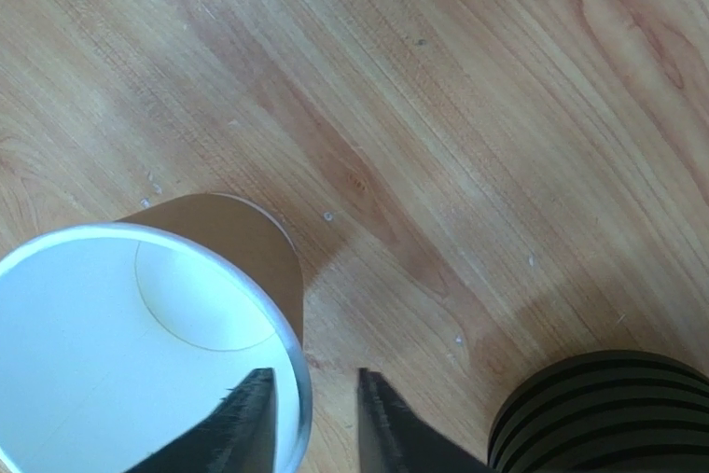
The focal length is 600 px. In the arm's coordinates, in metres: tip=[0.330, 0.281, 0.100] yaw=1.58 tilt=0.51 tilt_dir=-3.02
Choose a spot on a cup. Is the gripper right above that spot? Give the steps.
Cup: pixel (126, 360)
Spot straight below the gripper: (313, 384)
Error right in the image: about -0.067 m
Error up in the image: about -0.018 m, after correcting for the viewing angle (in raw pixels, the point is above the landing spot)
Image right, in the arm's axes = (cos(yaw), sin(yaw)) = (cos(1.58), sin(1.58)) = (-0.009, 1.000)
Image up, in the arm's axes = (-sin(yaw), cos(yaw)) = (-1.000, -0.009)
Move = error right * image right + error up * image up = -0.067 * (-0.009, 1.000) + (-0.018) * (-1.000, -0.009) = (0.019, -0.067) m
Target = tip + move = (0.330, 0.281) + (0.019, -0.067) = (0.349, 0.214) m
Length of the move = sqrt(0.019^2 + (-0.067)^2) = 0.070 m
Lined up (within 0.02 m)? 0.070 >= 0.02, so no
